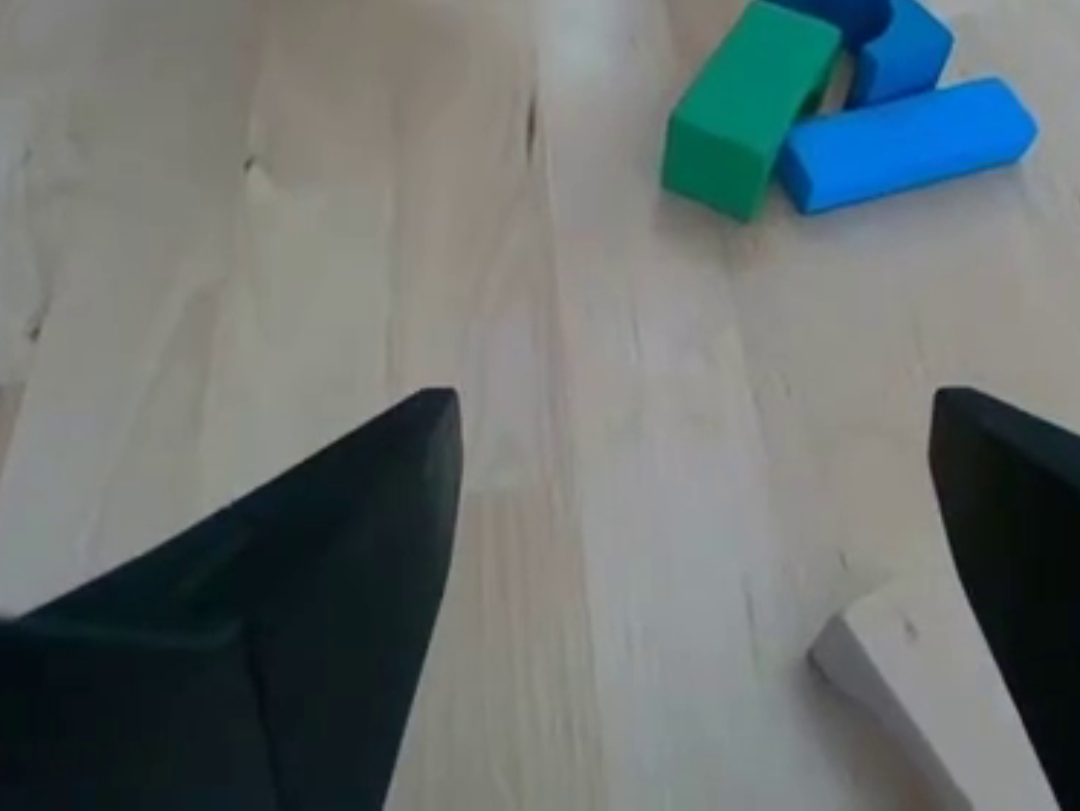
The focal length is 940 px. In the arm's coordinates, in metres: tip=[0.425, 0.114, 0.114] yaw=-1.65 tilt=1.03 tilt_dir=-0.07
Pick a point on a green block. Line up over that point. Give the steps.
Green block: at (762, 76)
Where the gripper would land: (669, 711)
Error right in the image ≈ 0.033 m
Error up in the image ≈ 0.163 m
Image right, in the arm's axes = (cos(yaw), sin(yaw)) = (cos(-1.65), sin(-1.65)) = (-0.079, -0.997)
Image up, in the arm's axes = (-sin(yaw), cos(yaw)) = (0.997, -0.079)
Move = error right × image right + error up × image up = 0.033 × (-0.079, -0.997) + 0.163 × (0.997, -0.079) = (0.160, -0.046) m
Goal = tip + move = (0.425, 0.114) + (0.160, -0.046) = (0.585, 0.068) m
Length of the move = √(0.160² + (-0.046)²) = 0.166 m
Already lined up (within 0.02 m)? 0.166 ≥ 0.02, so no
